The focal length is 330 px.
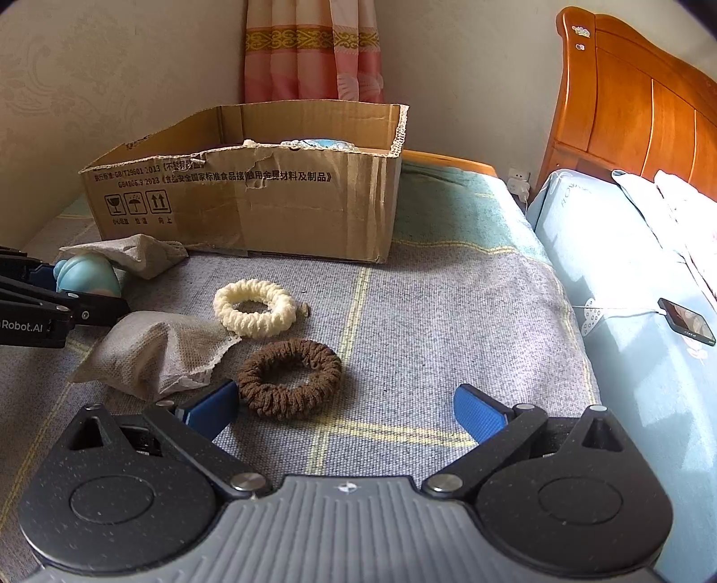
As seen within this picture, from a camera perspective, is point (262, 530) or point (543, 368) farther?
point (543, 368)

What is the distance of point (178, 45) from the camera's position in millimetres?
430

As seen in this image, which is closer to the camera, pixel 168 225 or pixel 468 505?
pixel 468 505

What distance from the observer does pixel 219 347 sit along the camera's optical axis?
0.162 meters

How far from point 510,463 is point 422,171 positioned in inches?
13.87

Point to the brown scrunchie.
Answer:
(291, 379)

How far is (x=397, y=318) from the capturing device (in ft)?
0.630

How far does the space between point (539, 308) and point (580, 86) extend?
1025 mm

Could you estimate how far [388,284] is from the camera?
209 mm

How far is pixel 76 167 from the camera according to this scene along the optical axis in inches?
13.02

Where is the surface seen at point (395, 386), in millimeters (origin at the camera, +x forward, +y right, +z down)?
(158, 24, 38)

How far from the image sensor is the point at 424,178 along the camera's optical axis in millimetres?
343

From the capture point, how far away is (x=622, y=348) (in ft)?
1.457

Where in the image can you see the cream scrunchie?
(256, 307)

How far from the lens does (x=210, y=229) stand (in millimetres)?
216

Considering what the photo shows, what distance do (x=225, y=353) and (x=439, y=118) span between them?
3.818 feet

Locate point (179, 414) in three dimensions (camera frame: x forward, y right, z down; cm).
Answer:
(8.9, -5.1, 3.2)

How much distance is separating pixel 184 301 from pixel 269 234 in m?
0.071

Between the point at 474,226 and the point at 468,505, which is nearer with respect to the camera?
the point at 468,505
